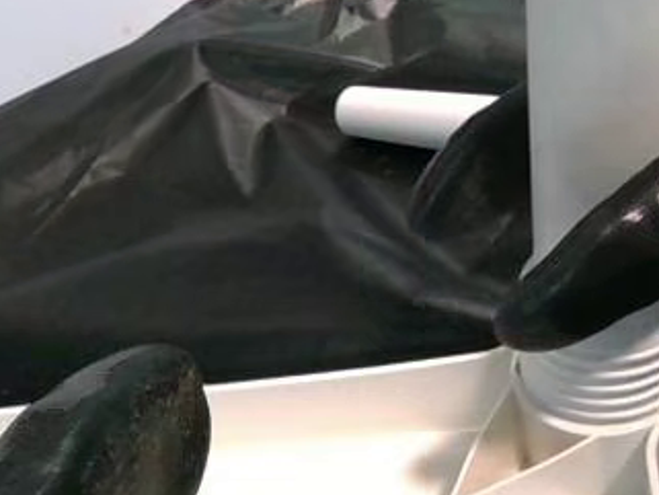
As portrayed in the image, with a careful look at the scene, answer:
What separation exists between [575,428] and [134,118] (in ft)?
1.006

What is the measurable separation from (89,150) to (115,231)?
0.073 m

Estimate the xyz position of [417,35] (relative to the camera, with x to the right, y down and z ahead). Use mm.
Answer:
(45, -107, 423)

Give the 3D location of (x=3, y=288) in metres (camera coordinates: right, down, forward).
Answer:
(-0.137, 0.017, 0.361)

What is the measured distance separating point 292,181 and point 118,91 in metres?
0.152

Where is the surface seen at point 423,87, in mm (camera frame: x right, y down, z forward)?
(44, -74, 385)

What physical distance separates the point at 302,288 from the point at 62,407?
0.229 m

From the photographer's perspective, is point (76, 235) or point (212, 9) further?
point (212, 9)

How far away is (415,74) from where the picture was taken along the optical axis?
1.296 feet

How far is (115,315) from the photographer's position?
327 mm

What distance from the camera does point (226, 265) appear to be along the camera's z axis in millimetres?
331

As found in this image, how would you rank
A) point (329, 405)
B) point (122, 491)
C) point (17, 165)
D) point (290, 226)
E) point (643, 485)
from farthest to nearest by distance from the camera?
1. point (17, 165)
2. point (290, 226)
3. point (329, 405)
4. point (643, 485)
5. point (122, 491)

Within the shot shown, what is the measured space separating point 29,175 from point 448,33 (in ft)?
0.717

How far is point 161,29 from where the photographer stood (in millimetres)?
541

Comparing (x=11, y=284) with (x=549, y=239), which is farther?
(x=11, y=284)

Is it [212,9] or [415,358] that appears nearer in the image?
[415,358]

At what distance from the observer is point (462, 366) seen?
0.232 metres

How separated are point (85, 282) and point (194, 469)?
0.262 metres

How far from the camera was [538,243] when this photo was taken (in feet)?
0.673

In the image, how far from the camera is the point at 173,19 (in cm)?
55.7

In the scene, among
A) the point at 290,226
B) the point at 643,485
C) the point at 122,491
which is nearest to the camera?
the point at 122,491

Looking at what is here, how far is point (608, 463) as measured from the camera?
0.194 meters

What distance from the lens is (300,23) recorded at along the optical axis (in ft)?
1.578
